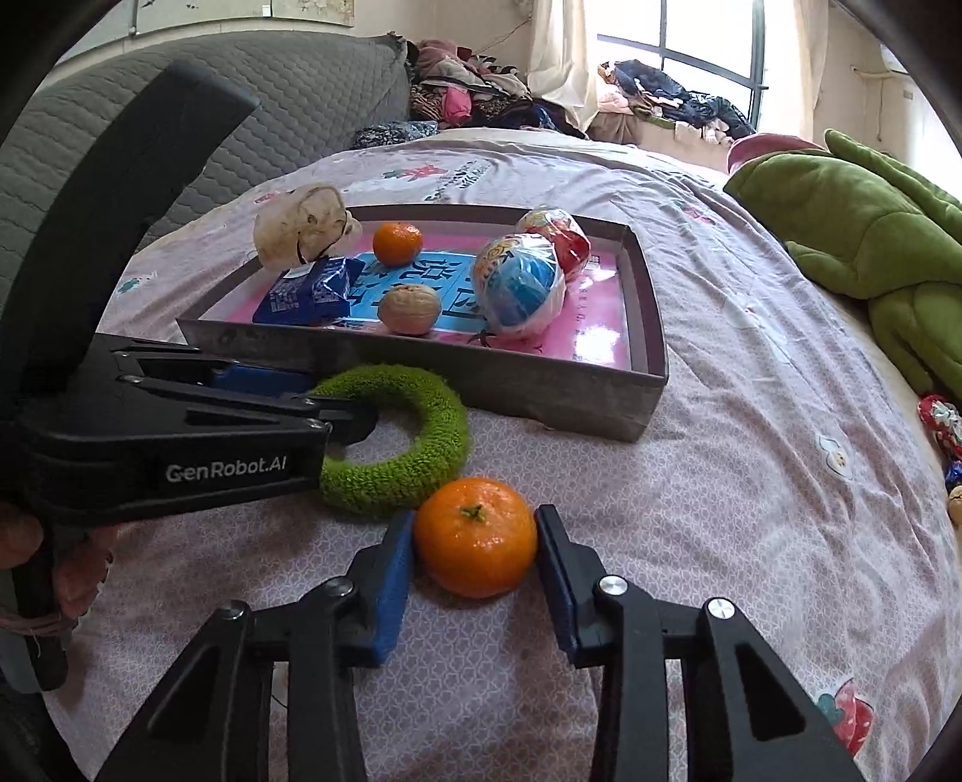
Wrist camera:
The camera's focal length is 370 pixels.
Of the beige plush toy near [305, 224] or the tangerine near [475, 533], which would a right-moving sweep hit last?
the tangerine
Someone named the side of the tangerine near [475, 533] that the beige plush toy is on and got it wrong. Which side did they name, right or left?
right
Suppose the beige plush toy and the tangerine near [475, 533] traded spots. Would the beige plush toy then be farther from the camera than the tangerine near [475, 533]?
no
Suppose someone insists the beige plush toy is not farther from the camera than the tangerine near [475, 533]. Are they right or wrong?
wrong
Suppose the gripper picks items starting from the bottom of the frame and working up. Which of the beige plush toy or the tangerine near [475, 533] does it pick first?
the tangerine
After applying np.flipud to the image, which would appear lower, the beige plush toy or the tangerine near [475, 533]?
the beige plush toy
